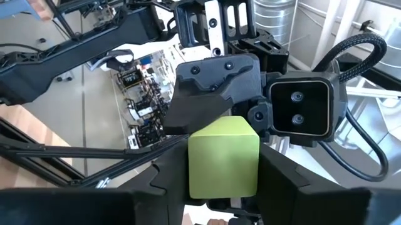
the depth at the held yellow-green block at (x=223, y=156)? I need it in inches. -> 3.4
